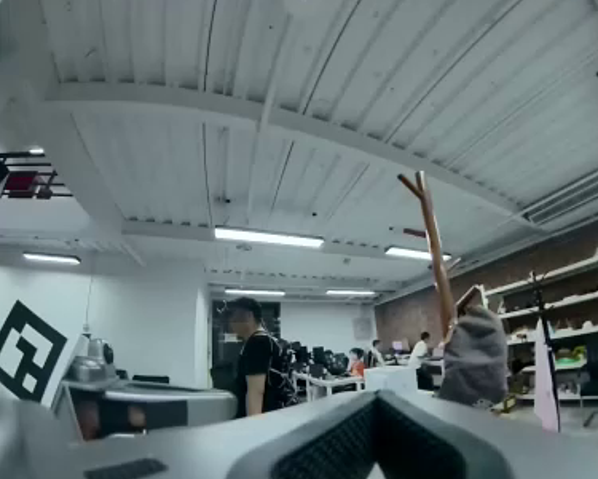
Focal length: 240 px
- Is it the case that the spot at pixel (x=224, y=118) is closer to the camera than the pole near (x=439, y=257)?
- no
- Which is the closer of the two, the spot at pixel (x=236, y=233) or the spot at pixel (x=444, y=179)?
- the spot at pixel (x=444, y=179)
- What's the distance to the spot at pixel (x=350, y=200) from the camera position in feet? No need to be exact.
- 9 ft
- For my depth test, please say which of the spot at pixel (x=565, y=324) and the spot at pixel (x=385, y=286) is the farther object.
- the spot at pixel (x=385, y=286)
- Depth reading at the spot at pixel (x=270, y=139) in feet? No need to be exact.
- 7 ft
